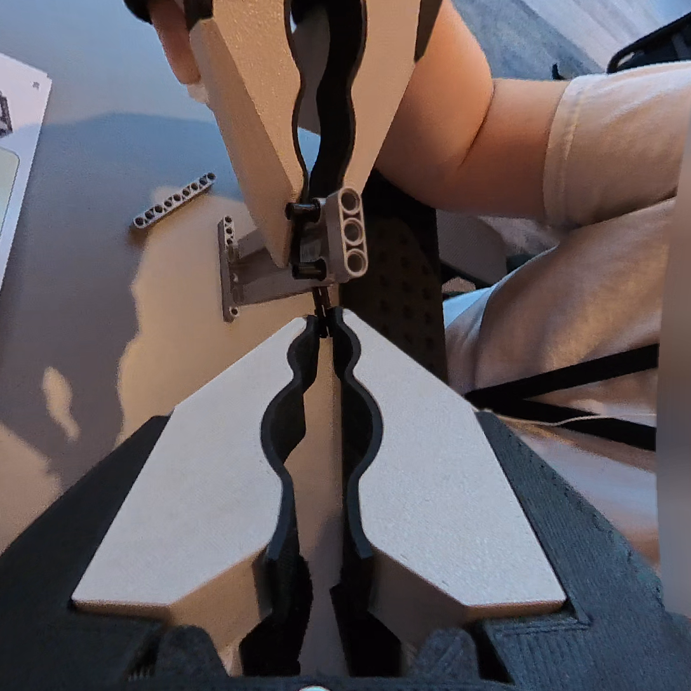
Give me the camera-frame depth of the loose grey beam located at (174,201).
Its depth is about 32.1 cm.

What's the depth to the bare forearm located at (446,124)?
Depth: 36.5 cm.

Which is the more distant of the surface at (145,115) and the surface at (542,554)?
The surface at (145,115) is the farther one.

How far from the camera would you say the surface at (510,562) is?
Estimated at 6.9 cm.

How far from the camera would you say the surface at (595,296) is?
That's 36.8 cm.

